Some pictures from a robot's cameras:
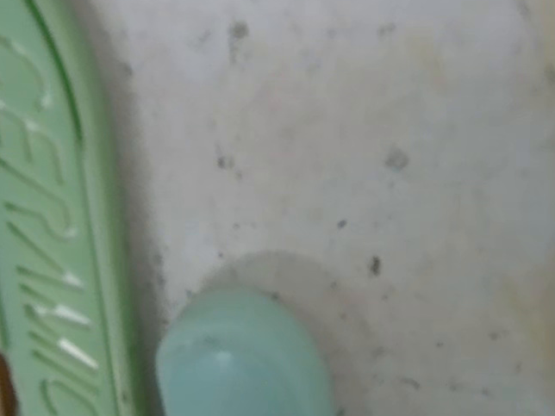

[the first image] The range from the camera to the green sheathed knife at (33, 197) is 7.2 cm.
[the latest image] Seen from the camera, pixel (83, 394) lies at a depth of 7.7 cm.
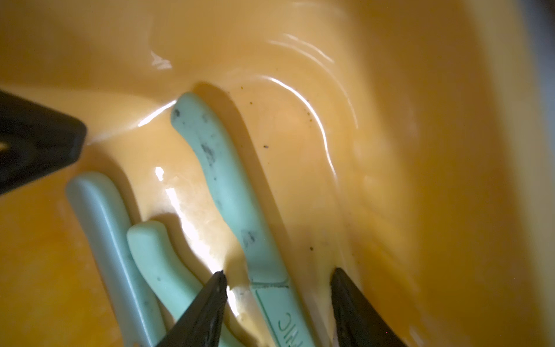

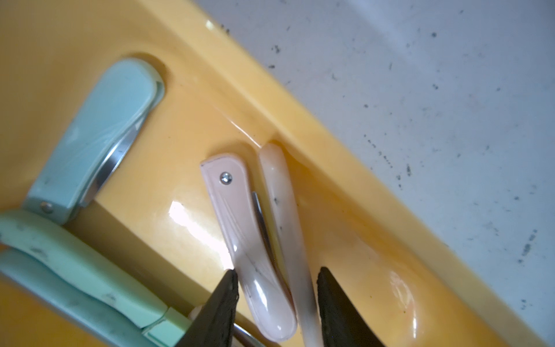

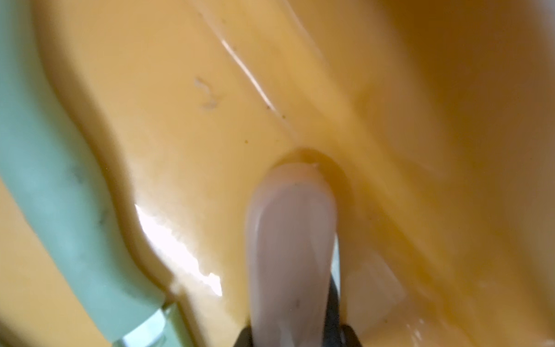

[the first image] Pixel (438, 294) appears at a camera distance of 7.6 cm.
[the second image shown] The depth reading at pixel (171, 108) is 9.1 cm.
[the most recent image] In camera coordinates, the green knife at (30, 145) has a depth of 7.0 cm.
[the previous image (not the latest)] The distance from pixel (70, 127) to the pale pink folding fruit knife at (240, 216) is 8.7 cm.
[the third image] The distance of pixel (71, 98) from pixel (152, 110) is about 3.6 cm.
